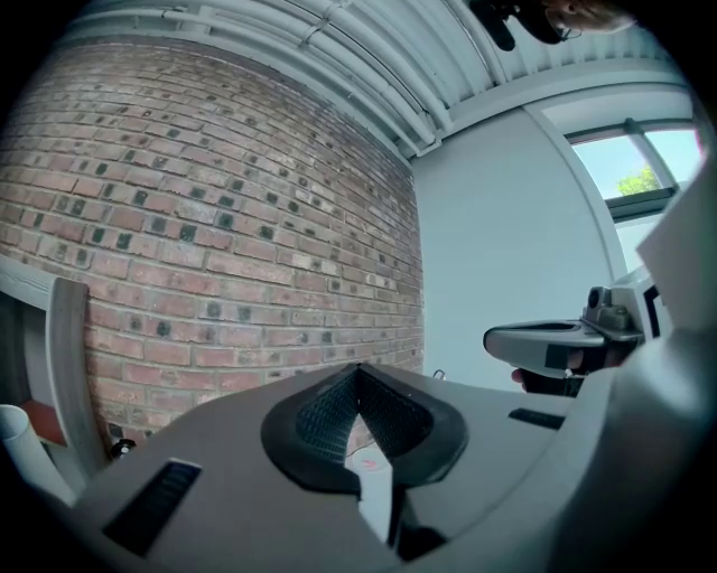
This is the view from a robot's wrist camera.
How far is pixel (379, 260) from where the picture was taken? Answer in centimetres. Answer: Around 76.4 centimetres.
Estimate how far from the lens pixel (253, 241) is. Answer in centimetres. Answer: Roughly 40.9 centimetres.
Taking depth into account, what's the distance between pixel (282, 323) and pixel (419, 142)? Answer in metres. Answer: About 1.383 metres.
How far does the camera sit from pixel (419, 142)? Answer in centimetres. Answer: The depth is 94.5 centimetres.
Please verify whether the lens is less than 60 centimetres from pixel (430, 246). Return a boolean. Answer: false
